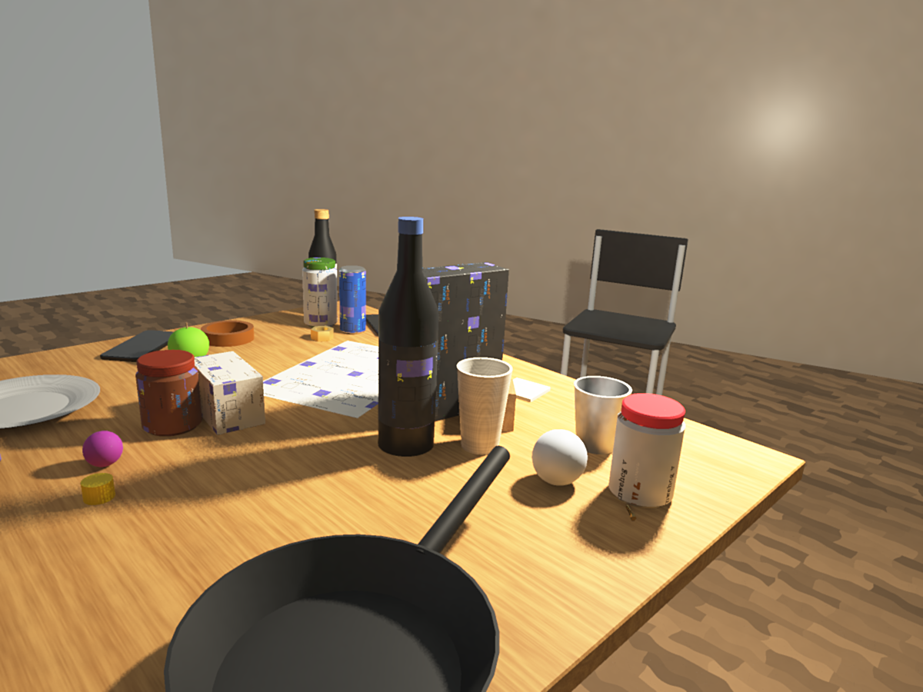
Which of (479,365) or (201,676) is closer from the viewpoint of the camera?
(201,676)

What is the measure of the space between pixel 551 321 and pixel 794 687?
125.82 inches

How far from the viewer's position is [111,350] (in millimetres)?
1133

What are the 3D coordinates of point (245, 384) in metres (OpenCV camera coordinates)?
(-0.292, 0.053, 0.869)

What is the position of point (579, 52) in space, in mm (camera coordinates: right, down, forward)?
(743, -1847, 4037)

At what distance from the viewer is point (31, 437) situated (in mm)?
834

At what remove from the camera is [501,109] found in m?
4.346

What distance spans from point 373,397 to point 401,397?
216 millimetres

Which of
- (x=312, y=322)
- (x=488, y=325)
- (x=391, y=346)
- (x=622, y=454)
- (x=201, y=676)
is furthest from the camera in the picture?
(x=312, y=322)

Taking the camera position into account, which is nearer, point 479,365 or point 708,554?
point 708,554

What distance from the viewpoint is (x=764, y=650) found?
66.40 inches

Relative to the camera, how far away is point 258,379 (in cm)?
87.7

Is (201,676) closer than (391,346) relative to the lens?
Yes

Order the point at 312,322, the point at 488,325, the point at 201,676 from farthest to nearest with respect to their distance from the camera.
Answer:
the point at 312,322 → the point at 488,325 → the point at 201,676

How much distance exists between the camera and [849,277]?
3.728 m

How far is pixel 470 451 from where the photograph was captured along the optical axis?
84.9 centimetres

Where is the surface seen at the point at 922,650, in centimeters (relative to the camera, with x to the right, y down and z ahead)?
(122.9, 81.3, 171.0)

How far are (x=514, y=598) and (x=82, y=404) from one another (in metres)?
0.676

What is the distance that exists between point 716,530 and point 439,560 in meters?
0.329

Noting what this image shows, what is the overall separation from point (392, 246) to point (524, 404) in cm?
413.7

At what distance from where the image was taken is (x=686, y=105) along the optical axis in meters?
3.856

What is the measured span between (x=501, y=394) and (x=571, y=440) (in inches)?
4.42

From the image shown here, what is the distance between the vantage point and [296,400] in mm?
986
